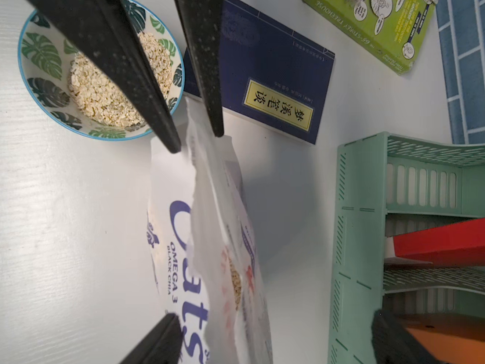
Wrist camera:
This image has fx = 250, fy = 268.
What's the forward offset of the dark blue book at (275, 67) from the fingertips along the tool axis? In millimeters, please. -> 297
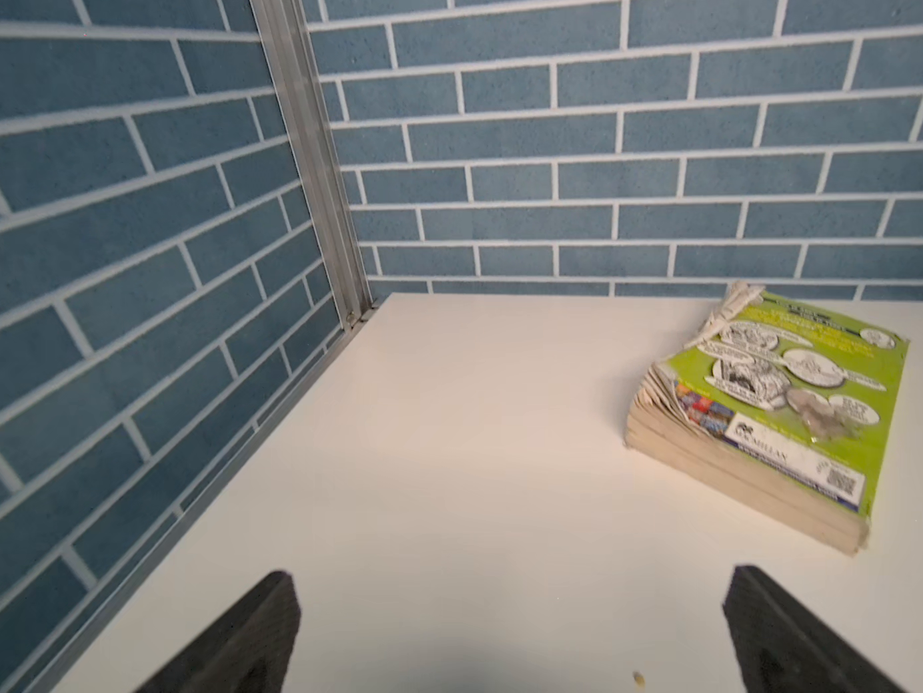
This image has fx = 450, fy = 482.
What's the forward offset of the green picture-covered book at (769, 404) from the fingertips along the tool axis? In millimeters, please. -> 161
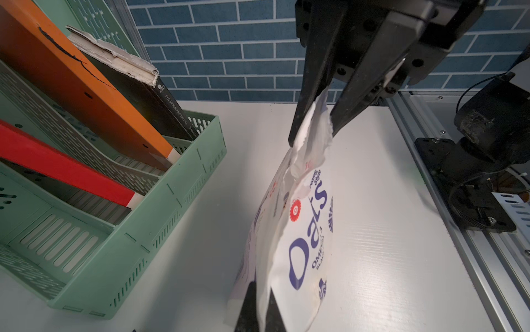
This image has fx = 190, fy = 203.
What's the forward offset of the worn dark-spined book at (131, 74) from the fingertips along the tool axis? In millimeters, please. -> 185
